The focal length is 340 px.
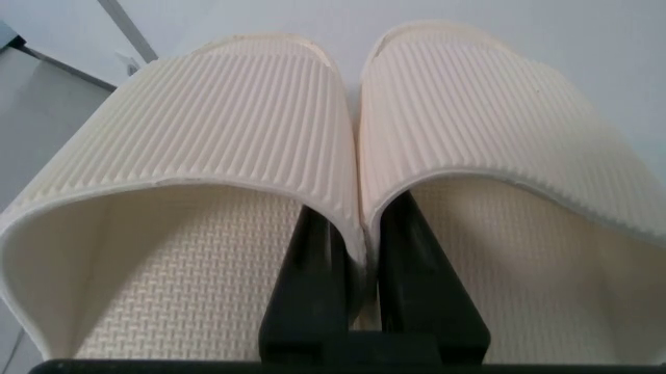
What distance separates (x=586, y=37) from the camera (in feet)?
0.808

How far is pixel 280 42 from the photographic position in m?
0.172

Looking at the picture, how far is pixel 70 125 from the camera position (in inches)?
55.35

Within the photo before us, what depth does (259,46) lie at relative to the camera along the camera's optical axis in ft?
0.536

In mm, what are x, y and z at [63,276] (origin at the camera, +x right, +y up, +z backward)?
(-84, -29, -107)

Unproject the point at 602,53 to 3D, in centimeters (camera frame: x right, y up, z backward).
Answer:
(19.1, 9.3, -24.0)

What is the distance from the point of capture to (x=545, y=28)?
25.4 cm

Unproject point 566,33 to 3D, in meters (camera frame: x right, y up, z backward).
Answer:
(0.172, 0.112, -0.249)

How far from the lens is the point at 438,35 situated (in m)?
0.166

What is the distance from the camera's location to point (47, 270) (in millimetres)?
101

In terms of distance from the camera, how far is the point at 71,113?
1.422 m

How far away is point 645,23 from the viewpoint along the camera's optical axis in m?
0.246
